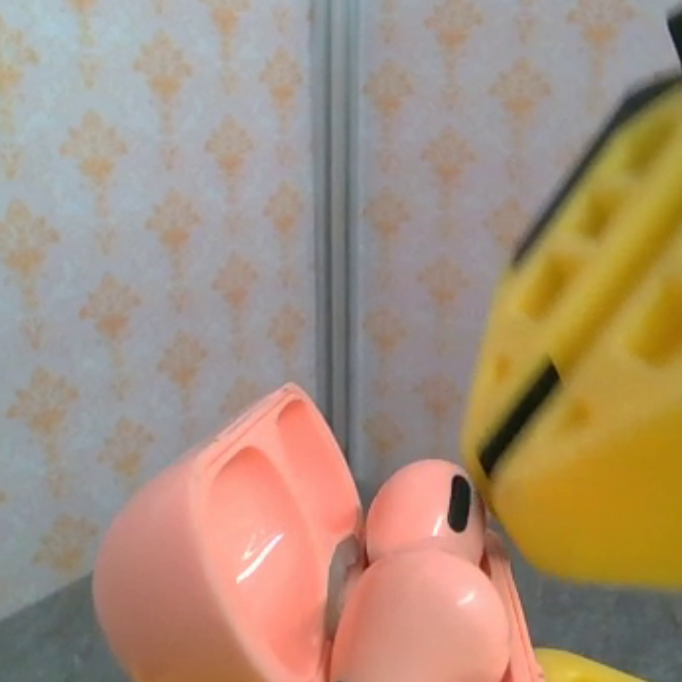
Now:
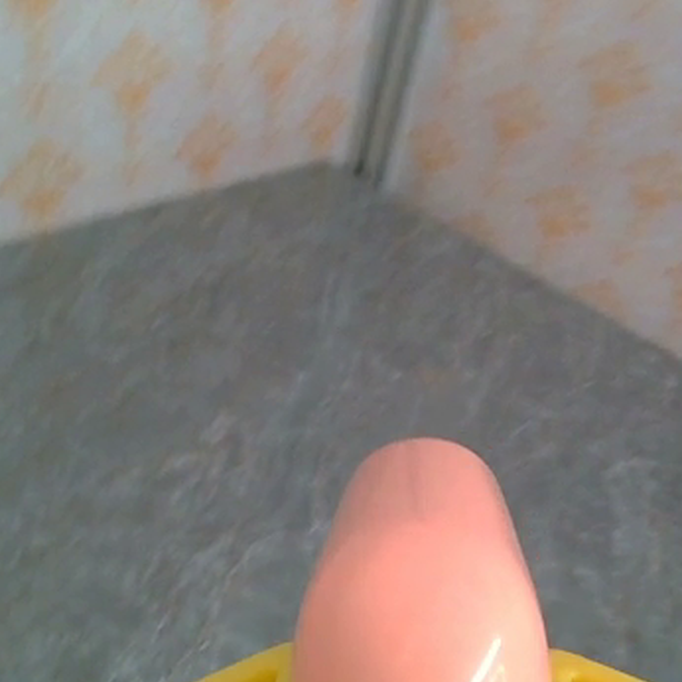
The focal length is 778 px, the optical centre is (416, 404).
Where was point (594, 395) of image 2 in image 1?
[543, 612]
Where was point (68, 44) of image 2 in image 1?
[75, 441]
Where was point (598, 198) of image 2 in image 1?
hidden
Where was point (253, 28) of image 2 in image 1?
[215, 387]
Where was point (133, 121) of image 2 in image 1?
[132, 480]
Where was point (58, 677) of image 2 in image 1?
out of view
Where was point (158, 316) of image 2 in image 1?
hidden
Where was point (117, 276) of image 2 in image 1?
hidden
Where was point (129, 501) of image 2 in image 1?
out of view
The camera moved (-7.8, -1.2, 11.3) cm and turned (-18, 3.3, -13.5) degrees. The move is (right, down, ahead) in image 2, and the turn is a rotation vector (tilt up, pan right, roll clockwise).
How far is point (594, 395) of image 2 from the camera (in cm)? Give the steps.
Match in image 1: (543, 612)
Lens distortion: small
With the camera's turn undone = (543, 612) rotated by (18, -3.3, 13.5) degrees = (472, 382)
Disparity in x = 472 − 594 = -122 px
Pixels from centre = 472 − 416 = 56 px
Depth = (focal length × move right − pixels from centre × move ahead) ÷ disparity = (778 × (-7.8) − 56 × 11.3) ÷ (-122) = (-6068.4 − 632.8) ÷ (-122) = -6701.2 ÷ (-122) = 54.9 cm
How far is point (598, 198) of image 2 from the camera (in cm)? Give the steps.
Match in image 1: hidden, so can't triangulate
Depth ≈ 67.2 cm
